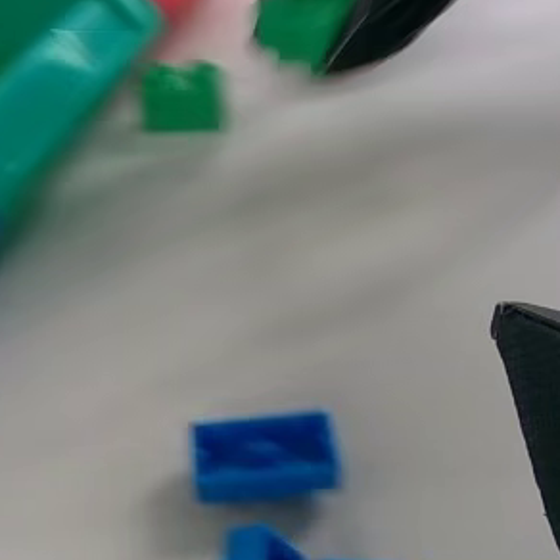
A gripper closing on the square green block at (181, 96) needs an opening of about 30 mm.
